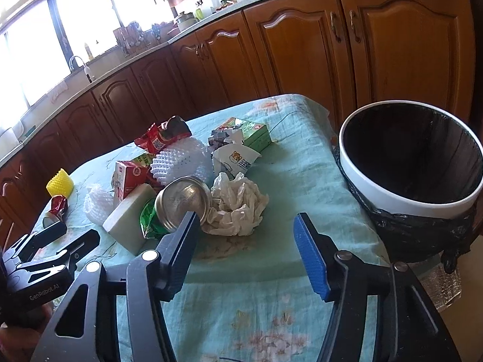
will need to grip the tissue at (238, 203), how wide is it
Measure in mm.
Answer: 46mm
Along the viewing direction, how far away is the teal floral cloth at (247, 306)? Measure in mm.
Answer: 133mm
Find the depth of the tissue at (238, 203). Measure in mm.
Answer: 176mm
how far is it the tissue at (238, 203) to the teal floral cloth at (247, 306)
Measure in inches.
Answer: 3.5in
